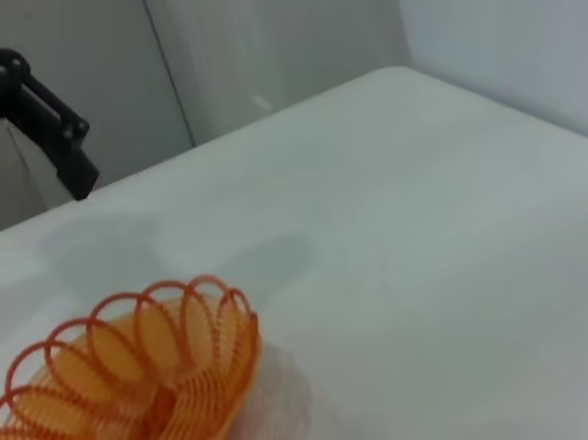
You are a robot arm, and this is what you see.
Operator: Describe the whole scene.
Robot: An orange basket with a looped rim sits at the lower left of a plain white surface, partly cut off by the photo's edge. A black gripper part reaches in from the upper left. Behind the surface are plain grey and white panels, and the image is rather blurry.
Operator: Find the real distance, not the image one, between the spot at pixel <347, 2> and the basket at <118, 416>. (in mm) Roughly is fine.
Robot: 851 mm
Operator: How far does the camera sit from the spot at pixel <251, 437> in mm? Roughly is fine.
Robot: 527 mm
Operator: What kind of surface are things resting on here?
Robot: A plain white tabletop
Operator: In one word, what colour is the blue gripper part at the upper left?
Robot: Black
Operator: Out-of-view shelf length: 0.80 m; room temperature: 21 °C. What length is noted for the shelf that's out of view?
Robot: The out-of-view shelf is noted as 0.80 m long.
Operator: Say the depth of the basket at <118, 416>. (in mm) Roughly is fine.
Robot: 530 mm
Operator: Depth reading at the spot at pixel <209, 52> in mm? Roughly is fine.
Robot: 1829 mm
